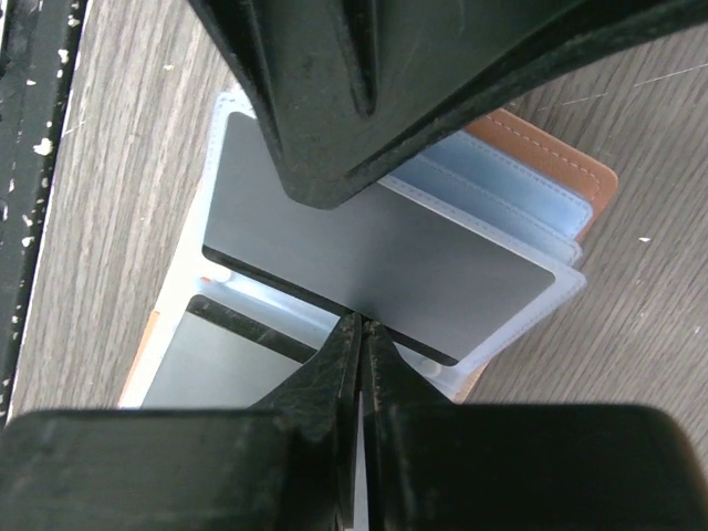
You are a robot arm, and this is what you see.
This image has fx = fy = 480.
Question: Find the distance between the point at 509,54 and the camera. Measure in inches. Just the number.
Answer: 2.3

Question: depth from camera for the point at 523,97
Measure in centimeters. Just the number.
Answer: 13.1

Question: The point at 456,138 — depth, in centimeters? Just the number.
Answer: 12.4

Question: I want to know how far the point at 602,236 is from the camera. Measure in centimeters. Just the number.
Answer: 14.1

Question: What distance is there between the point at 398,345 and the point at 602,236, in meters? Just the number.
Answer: 0.070

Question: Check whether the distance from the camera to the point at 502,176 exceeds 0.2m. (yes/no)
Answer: no

